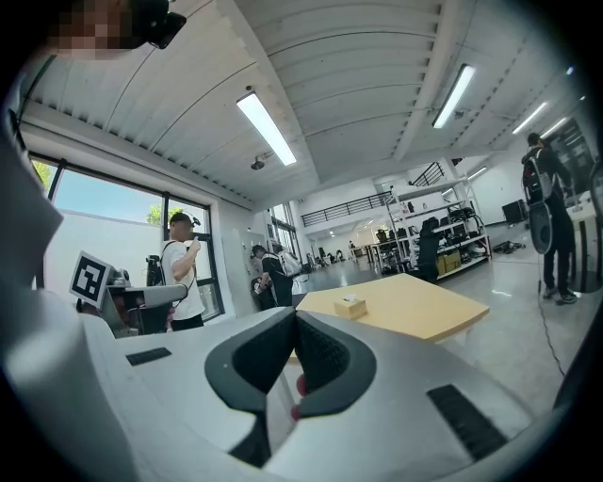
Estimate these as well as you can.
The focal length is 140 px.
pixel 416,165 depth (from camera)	2.5 meters
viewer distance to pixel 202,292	2.2 meters
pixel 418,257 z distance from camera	1.9 meters
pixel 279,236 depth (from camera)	4.8 meters
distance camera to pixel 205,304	2.2 meters
